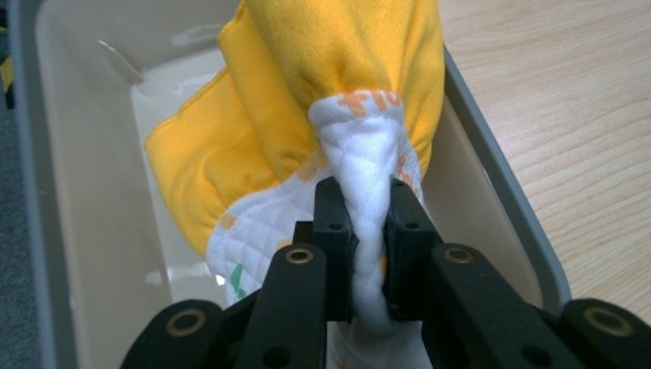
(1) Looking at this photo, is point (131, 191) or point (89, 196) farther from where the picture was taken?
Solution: Point (131, 191)
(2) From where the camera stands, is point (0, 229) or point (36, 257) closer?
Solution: Point (36, 257)
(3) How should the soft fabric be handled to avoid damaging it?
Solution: Grip it gently and avoid tugging
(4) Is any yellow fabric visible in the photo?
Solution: Yes, yellow fabric is visible.
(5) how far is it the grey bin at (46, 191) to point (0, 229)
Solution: Approximately 995mm
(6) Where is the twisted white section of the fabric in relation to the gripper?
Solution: Between the gripper's black jaws
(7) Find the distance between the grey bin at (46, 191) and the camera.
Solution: Approximately 144mm
